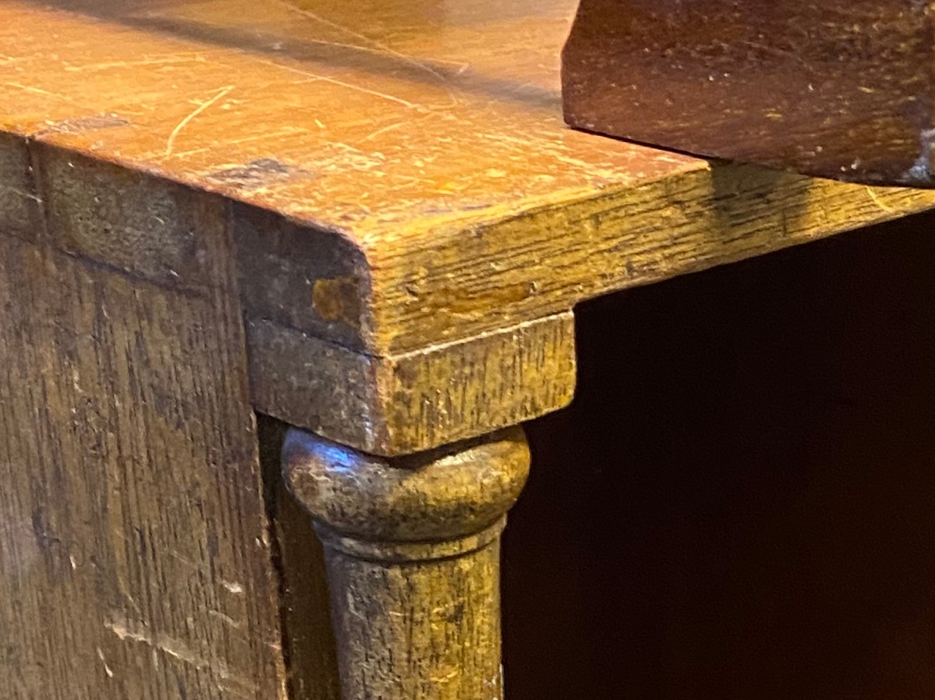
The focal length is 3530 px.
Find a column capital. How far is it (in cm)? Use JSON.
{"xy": [405, 495], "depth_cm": 52.1}
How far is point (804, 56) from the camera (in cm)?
52.8
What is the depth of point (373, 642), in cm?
53.9
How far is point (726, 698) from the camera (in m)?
0.85
